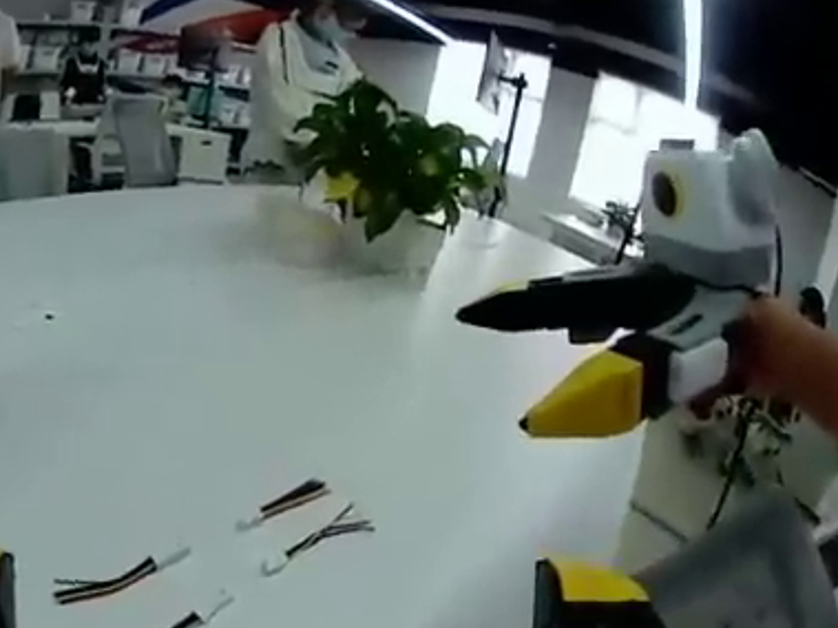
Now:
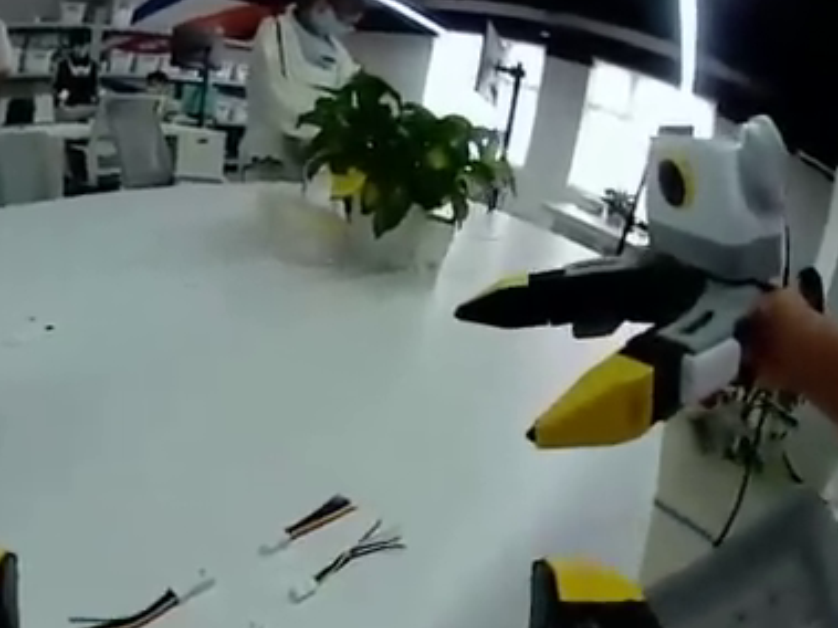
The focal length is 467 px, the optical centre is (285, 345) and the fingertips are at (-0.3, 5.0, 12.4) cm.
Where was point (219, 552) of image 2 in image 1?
[197, 525]
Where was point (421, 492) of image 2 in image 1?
[401, 481]
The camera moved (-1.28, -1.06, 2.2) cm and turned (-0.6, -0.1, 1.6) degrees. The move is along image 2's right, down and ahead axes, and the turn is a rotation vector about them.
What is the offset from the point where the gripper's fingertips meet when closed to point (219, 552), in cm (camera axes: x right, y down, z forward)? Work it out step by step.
In image 1: (197, 525)
Lens distortion: too large to triangulate
Estimated depth ≈ 27.3 cm
Right of the camera ≈ -4.1 cm
Down from the camera ≈ 13.1 cm
From the fingertips = (right, down, depth) − fingertips = (-4.1, 13.1, 27.3) − (-0.3, 5.0, 12.4) = (-3.8, 8.1, 14.9) cm
Is that point where the fingertips would close? no
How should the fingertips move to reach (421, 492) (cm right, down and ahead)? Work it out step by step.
In image 1: (401, 481)
Lens distortion: too large to triangulate
Estimated depth ≈ 34.6 cm
Right of the camera ≈ 10.8 cm
Down from the camera ≈ 11.6 cm
From the fingertips = (right, down, depth) − fingertips = (10.8, 11.6, 34.6) − (-0.3, 5.0, 12.4) = (11.1, 6.6, 22.2) cm
Is that point where the fingertips would close? no
